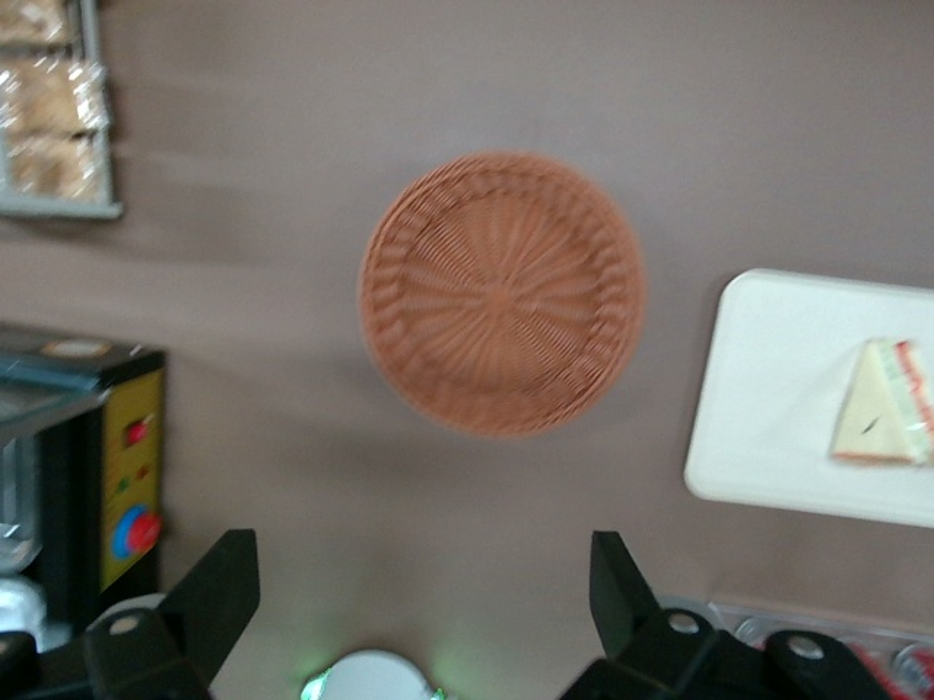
Does the basket fit in 40 centimetres of space side to side? Yes or no?
Yes
Straight-line distance, the triangular white-bread sandwich at (886, 416) to the basket at (504, 277)? A rough figure will do. Tell me briefly.
About 46 centimetres apart.
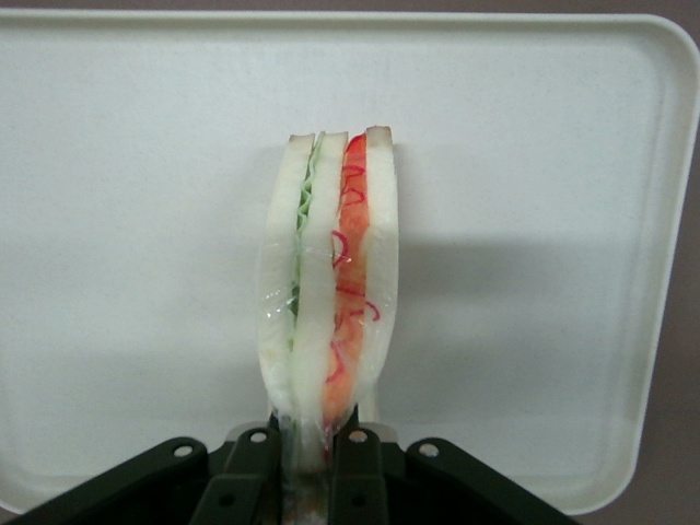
Straight-line distance, the triangular white-bread sandwich at (329, 261) to the tray at (545, 128)? A rough figure will do. Tell me briefly.
About 14 centimetres apart.
